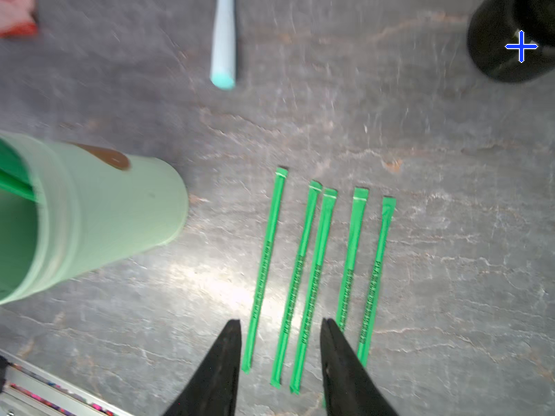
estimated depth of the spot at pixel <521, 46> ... 20 centimeters
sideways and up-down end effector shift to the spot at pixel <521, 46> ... 20 centimeters right; 11 centimeters up
